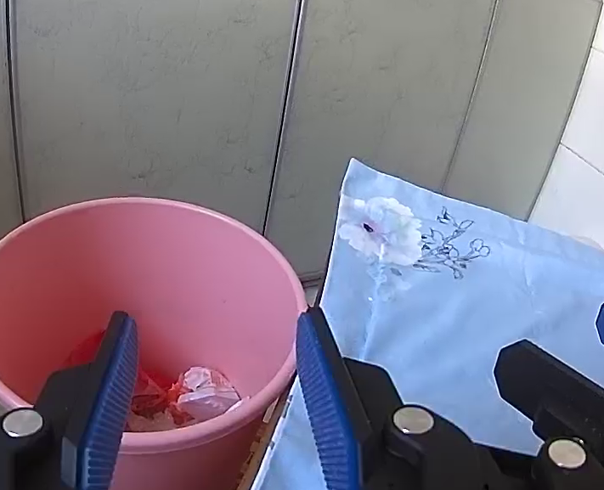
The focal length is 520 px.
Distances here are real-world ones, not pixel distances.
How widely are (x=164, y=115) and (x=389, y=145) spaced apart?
16.23 inches

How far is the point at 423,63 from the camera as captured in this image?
83.4cm

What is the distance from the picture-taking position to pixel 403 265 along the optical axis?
0.412m

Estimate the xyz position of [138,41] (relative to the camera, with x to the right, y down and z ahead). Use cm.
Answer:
(-20.4, -26.0, 60.9)

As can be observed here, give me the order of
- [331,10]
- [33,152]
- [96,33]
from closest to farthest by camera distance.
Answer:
[96,33] → [33,152] → [331,10]

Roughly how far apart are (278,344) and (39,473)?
29.7 centimetres

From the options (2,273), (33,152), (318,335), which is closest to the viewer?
(318,335)

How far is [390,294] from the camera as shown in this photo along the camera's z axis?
382 millimetres

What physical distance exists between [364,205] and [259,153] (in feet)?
1.234

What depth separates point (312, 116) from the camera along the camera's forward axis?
2.632 ft

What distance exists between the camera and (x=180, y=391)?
0.445 meters

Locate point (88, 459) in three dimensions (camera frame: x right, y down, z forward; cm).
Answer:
(-3.3, 3.5, 7.4)

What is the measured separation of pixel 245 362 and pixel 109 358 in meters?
0.331

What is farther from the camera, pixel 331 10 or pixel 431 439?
pixel 331 10

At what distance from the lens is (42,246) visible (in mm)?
357

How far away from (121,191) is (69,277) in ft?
1.213

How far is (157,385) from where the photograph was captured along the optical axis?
463 millimetres

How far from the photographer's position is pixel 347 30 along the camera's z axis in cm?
73.2

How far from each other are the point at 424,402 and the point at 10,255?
0.968 ft

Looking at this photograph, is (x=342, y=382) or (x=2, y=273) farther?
(x=2, y=273)

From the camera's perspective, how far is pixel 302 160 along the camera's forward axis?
0.846m

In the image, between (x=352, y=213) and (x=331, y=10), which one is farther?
(x=331, y=10)

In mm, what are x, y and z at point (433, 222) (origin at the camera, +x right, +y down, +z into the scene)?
(118, -18, 458)
